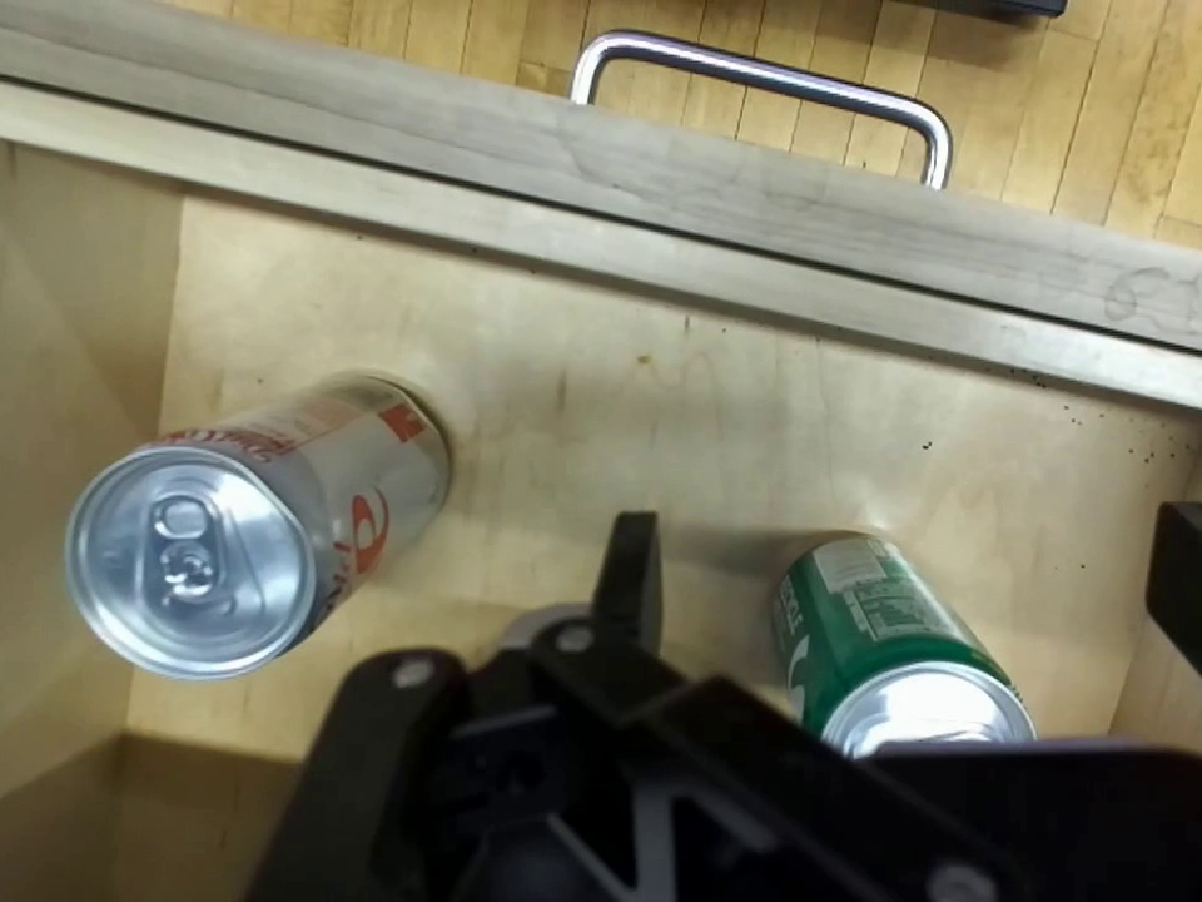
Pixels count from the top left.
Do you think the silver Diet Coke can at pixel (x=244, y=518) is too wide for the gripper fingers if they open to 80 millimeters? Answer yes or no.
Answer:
No
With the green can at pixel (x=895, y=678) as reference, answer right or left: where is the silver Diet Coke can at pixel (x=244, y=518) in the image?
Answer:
Left
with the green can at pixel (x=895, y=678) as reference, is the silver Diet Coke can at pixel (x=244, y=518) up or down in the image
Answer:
Up
